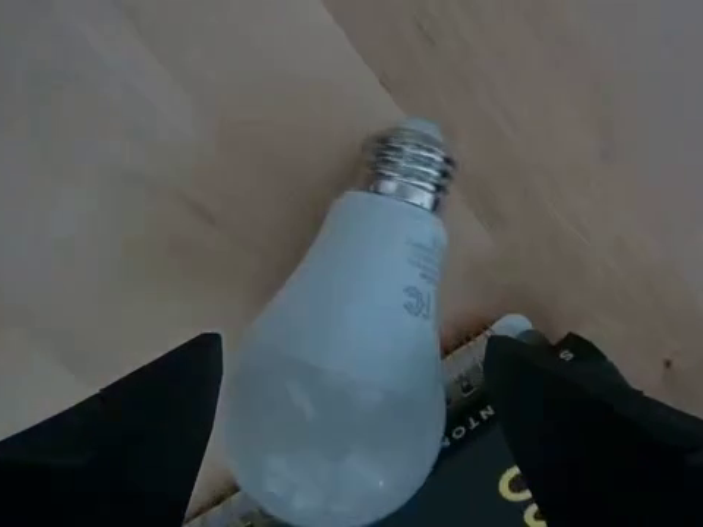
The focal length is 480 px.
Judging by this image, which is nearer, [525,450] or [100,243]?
[525,450]

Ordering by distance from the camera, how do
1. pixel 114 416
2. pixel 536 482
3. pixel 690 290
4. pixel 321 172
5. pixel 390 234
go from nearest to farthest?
pixel 114 416 < pixel 536 482 < pixel 390 234 < pixel 321 172 < pixel 690 290

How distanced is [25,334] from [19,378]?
1.6 centimetres

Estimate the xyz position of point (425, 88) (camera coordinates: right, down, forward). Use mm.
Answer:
(21, -49, 137)

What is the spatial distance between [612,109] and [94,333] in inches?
6.71

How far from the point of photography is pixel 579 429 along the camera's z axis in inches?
3.11

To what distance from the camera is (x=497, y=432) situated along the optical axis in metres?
0.142

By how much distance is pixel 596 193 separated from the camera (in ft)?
0.504

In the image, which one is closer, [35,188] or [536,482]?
[536,482]

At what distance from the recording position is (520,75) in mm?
140

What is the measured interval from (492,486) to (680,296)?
90 mm

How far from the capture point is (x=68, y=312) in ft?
0.455

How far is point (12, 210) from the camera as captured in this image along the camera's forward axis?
0.421 ft

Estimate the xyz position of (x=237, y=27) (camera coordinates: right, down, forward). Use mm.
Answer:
(-30, -63, 125)

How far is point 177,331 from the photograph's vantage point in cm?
14.6

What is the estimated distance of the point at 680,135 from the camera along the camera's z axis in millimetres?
153

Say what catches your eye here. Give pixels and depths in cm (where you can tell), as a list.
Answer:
- lightbulb [346, 368]
- black book [467, 476]: 14.4 cm

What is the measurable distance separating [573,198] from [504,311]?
0.041 m
